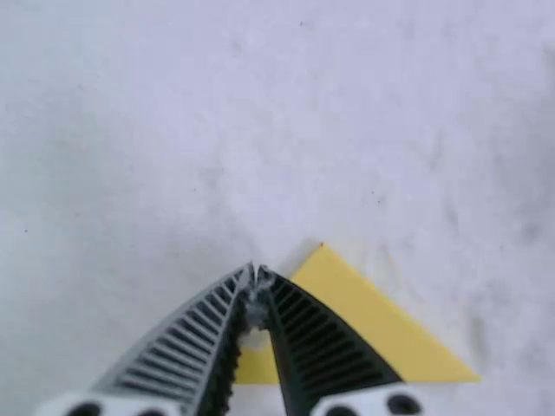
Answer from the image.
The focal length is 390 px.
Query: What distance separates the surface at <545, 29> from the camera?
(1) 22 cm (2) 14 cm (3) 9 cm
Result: 2
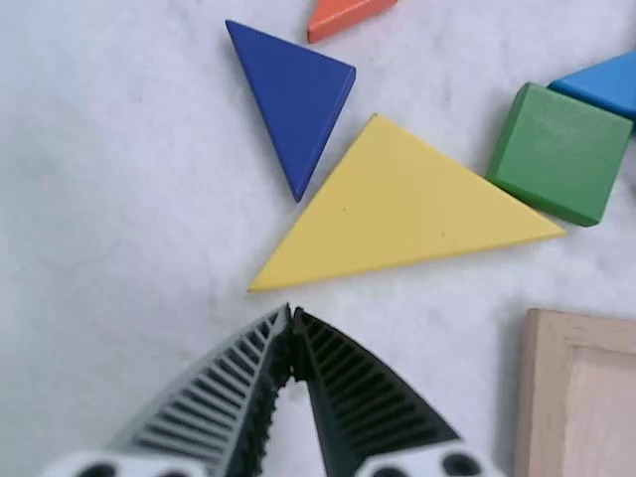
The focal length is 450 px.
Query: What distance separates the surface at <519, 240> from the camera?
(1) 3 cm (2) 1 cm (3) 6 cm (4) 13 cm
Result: 4
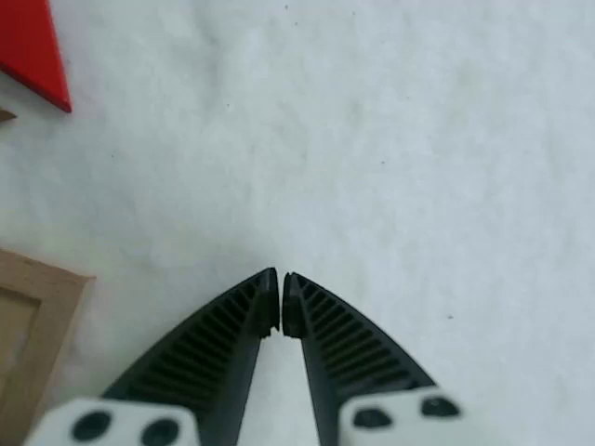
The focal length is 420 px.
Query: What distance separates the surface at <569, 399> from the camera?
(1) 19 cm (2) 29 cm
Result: 1
